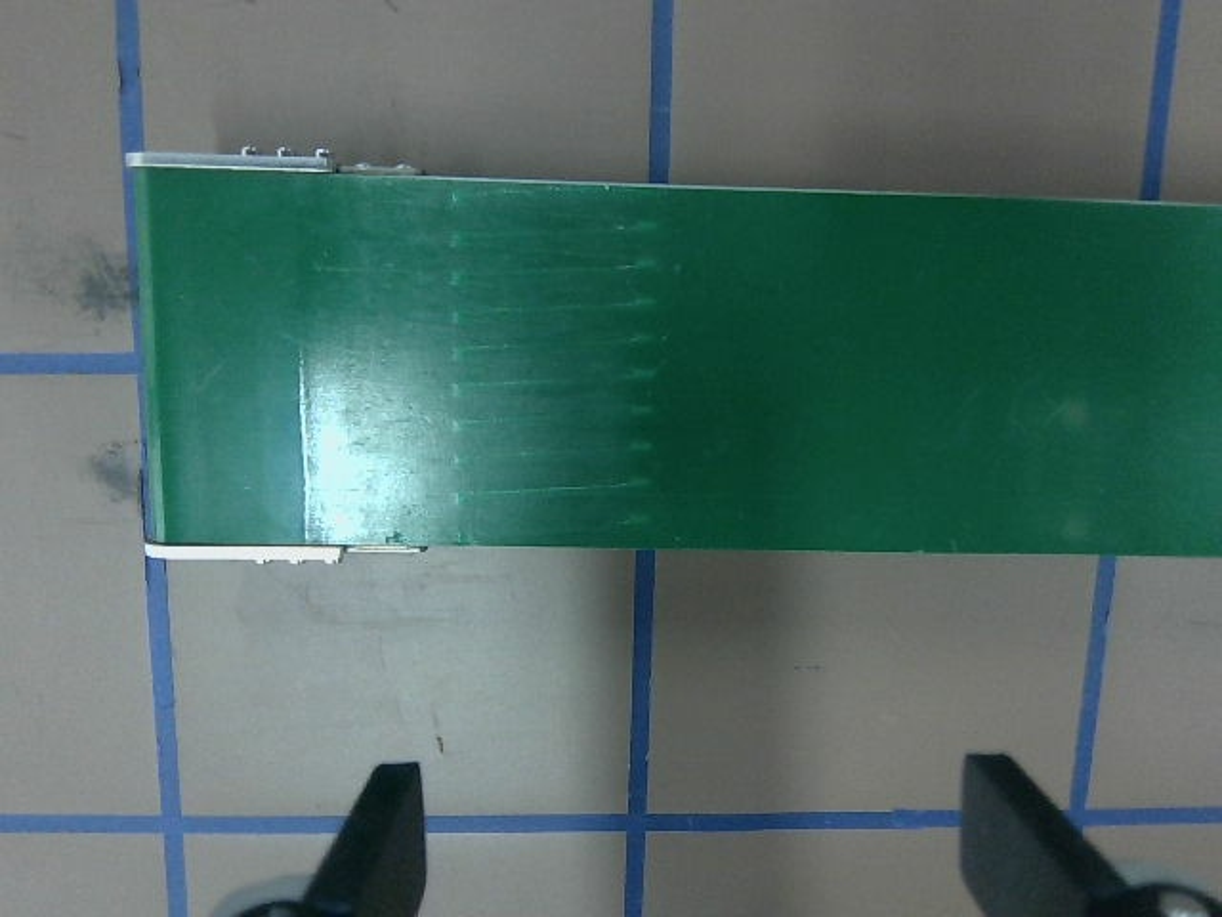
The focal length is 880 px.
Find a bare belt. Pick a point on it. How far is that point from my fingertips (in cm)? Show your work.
Where the fingertips would meet: pixel (684, 779), depth ~ 16.0 cm
Bare belt: pixel (669, 365), depth ~ 36.8 cm
Forward = object depth - fingertip depth = 36.8 - 16.0 = 20.8 cm
Right of the fingertips ~ 0.9 cm
Down from the fingertips ~ -9.6 cm
Distance = sqrt(forward**2 + right**2 + down**2) = sqrt(20.8**2 + 0.9**2 + (-9.6)**2) = 22.9 cm
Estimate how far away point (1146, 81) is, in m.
0.42
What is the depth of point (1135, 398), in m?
0.38
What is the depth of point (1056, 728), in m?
0.47
